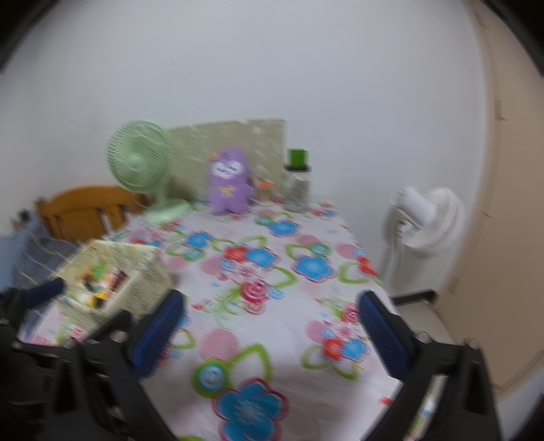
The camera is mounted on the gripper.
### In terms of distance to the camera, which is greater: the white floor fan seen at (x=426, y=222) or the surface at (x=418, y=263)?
the surface at (x=418, y=263)

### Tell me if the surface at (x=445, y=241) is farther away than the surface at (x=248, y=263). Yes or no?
yes

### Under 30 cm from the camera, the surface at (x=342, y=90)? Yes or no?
no

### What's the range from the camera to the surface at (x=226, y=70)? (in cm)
53.9 cm

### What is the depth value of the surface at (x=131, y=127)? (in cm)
42.2 cm

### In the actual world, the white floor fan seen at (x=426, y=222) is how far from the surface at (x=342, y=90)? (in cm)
55.0 cm

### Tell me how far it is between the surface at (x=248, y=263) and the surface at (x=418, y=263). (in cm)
101.4 cm

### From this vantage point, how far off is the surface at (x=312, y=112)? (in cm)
61.9 cm

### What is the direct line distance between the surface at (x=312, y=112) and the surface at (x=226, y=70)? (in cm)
33.2 cm

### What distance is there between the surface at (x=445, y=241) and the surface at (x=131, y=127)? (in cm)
100.4 cm

